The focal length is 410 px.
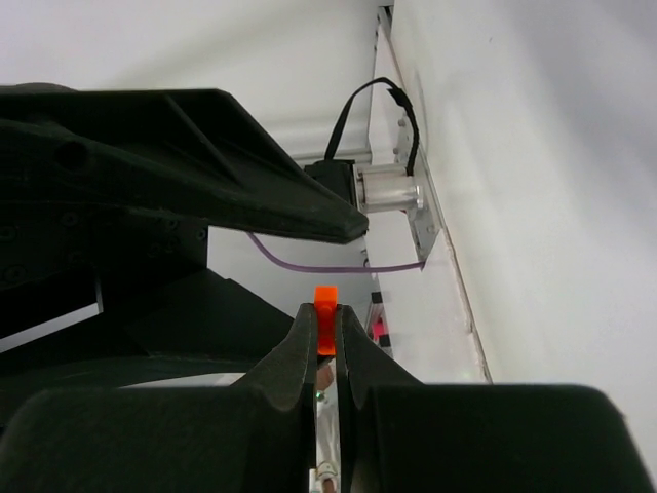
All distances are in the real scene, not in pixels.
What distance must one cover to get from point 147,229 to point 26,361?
0.193 feet

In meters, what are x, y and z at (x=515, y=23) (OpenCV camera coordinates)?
(0.126, -0.160, 0.281)

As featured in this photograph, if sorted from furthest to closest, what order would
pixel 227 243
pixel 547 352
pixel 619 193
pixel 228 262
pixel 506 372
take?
pixel 228 262, pixel 227 243, pixel 506 372, pixel 547 352, pixel 619 193

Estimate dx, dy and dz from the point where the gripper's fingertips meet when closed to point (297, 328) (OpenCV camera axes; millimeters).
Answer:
(-8, 0, -35)

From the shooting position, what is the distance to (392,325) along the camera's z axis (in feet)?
2.930

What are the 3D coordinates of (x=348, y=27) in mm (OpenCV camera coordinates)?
(22, -400, 715)

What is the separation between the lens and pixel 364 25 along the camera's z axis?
71.4 cm

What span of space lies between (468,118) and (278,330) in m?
0.311

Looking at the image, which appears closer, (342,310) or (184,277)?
(342,310)

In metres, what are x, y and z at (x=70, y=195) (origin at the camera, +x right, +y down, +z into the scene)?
(-0.070, -0.015, 0.106)

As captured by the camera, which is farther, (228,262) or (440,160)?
(228,262)

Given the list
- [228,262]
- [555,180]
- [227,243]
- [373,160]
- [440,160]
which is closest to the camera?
[555,180]

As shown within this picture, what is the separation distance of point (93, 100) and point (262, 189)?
0.056 meters

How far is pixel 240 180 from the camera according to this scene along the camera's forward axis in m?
0.121

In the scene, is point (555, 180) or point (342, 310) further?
point (555, 180)

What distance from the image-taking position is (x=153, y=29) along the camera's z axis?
68.9cm

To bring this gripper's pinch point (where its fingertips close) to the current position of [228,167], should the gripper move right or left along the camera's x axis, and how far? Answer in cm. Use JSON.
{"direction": "left", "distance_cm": 3.0}

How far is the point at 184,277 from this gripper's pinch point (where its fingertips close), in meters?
0.069

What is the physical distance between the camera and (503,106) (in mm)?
312

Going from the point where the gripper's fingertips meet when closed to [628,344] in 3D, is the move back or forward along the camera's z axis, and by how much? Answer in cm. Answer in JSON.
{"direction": "forward", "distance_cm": 6.2}

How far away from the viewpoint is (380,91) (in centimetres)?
73.1

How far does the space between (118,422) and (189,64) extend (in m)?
0.847

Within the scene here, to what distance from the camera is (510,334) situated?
0.346 meters

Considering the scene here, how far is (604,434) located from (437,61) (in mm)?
477

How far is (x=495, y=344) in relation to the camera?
379 millimetres

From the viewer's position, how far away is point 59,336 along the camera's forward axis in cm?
13.6

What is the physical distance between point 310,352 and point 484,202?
31.5cm
